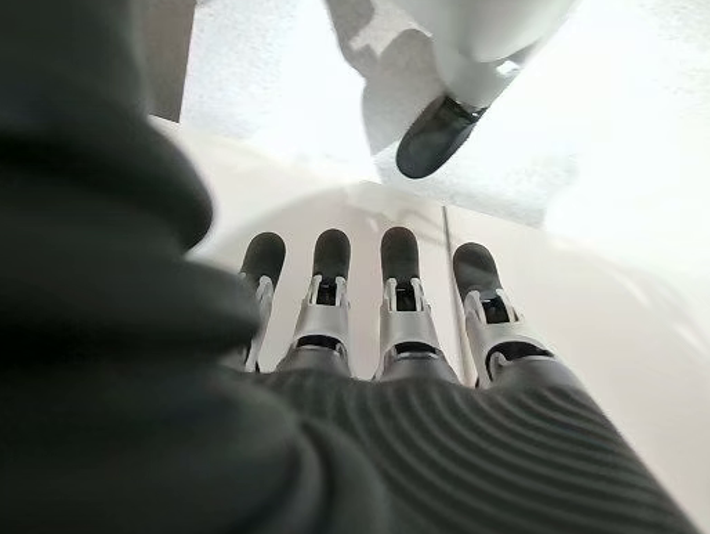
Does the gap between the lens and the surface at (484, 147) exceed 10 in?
yes

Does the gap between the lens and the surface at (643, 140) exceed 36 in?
no

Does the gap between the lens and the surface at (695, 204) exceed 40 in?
no

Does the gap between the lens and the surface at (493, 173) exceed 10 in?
yes

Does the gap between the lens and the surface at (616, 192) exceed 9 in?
yes

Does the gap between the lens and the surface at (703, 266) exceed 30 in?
no

